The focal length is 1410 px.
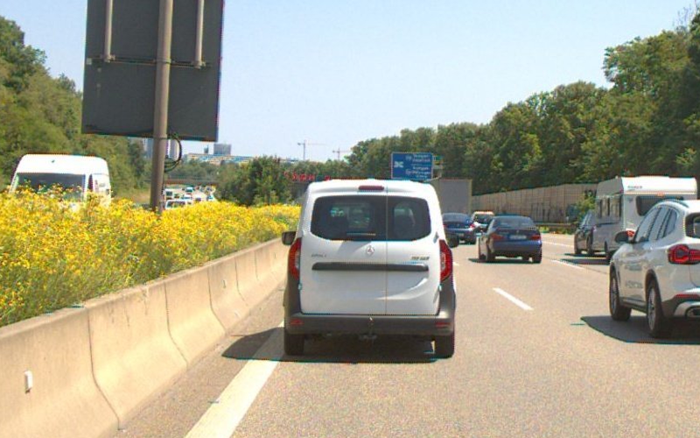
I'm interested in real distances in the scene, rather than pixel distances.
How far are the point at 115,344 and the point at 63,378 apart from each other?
181 centimetres

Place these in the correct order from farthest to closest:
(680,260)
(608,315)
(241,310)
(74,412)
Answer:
(608,315), (241,310), (680,260), (74,412)

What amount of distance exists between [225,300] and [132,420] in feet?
26.4

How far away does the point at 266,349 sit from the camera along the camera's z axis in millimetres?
15575

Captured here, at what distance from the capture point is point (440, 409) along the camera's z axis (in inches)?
429

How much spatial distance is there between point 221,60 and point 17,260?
10263 mm

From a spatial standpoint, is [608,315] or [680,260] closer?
[680,260]

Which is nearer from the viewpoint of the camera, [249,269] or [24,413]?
[24,413]

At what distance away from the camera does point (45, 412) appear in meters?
8.20

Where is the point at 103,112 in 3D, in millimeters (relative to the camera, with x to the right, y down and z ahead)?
(-3302, -1367, 19200)

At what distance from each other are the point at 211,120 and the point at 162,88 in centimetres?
77

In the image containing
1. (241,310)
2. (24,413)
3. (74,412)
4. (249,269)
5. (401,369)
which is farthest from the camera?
(249,269)

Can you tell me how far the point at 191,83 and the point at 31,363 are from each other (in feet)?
37.9

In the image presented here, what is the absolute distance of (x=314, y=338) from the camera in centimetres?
1453

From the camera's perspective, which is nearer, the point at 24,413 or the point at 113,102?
the point at 24,413

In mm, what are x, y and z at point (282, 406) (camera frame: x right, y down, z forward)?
(-523, 1394, 11056)

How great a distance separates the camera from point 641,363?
14.3m

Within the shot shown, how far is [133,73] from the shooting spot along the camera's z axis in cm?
1921

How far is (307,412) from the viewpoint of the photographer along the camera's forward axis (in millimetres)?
10745

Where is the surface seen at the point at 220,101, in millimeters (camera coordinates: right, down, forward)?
(-1740, -1523, 19271)

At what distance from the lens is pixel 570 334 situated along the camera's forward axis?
17.6 m

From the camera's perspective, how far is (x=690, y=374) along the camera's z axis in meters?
13.4

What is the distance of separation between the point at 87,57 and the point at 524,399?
9.82 m
